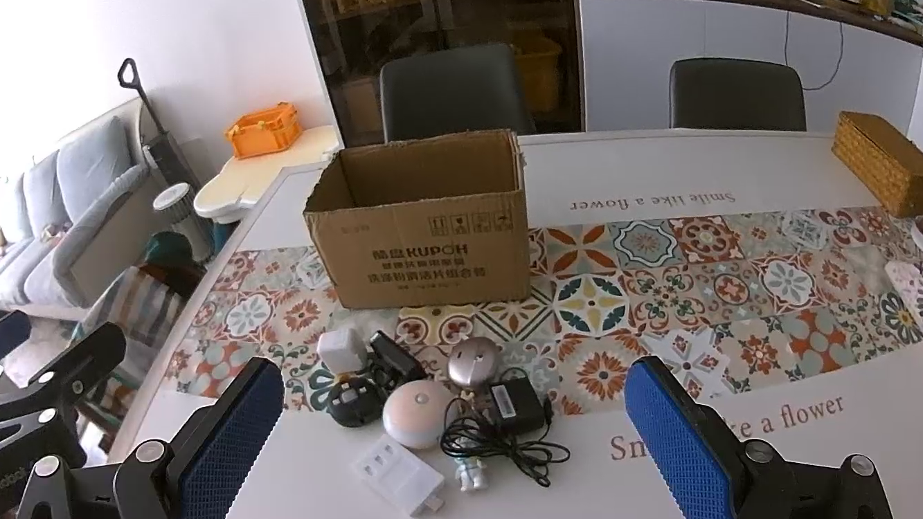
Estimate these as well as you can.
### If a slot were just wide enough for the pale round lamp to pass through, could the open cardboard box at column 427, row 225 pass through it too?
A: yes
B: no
B

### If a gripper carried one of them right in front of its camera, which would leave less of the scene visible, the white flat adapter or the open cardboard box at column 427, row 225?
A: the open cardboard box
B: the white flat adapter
A

